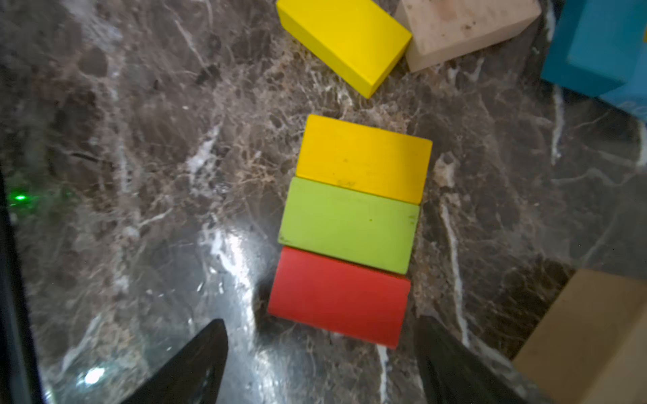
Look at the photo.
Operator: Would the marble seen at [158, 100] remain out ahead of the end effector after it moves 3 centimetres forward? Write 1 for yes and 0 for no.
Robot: 1
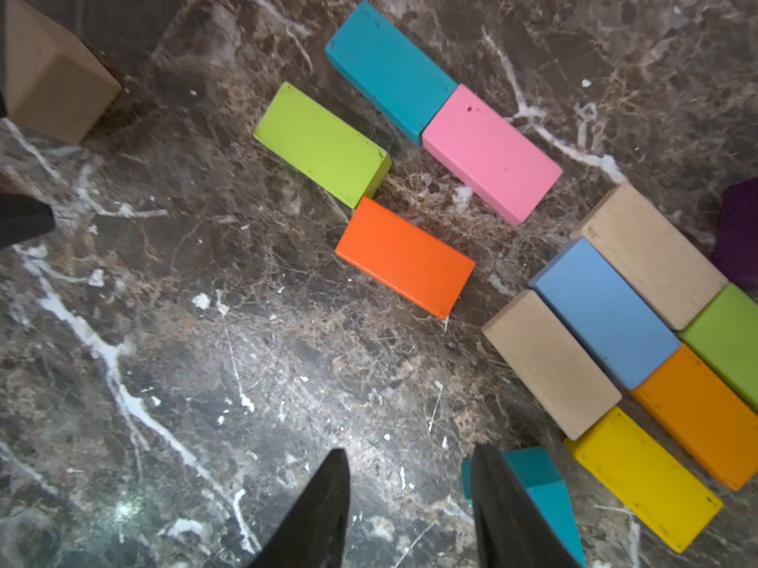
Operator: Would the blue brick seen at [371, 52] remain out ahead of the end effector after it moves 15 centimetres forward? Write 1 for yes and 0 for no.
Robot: 0
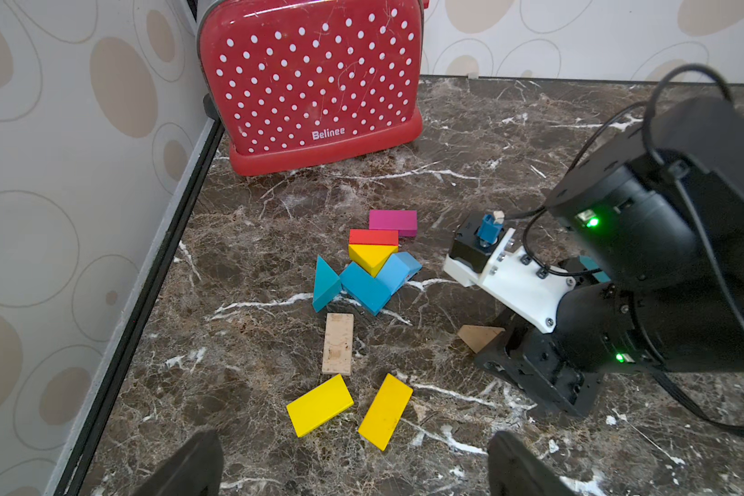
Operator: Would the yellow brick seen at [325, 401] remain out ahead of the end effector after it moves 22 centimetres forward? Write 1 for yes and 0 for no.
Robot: 0
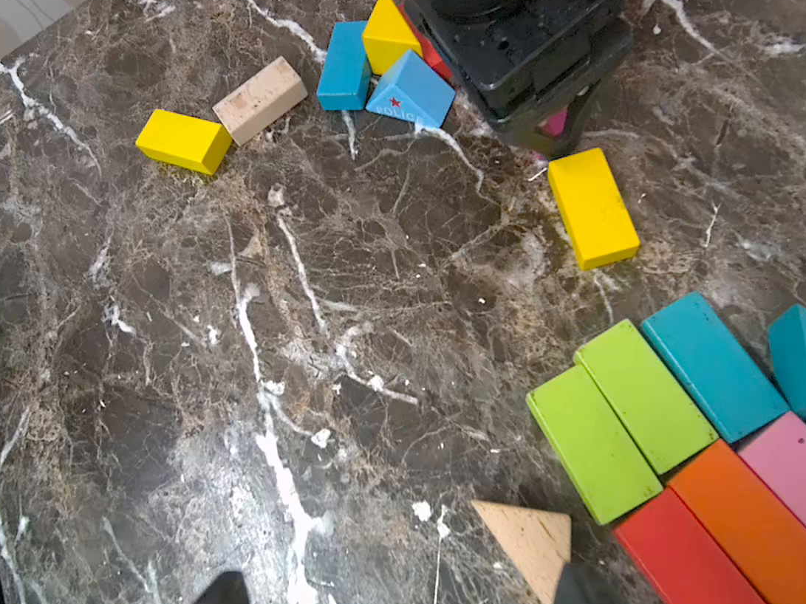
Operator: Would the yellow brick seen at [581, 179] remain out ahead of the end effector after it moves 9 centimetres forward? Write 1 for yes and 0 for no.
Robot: 1
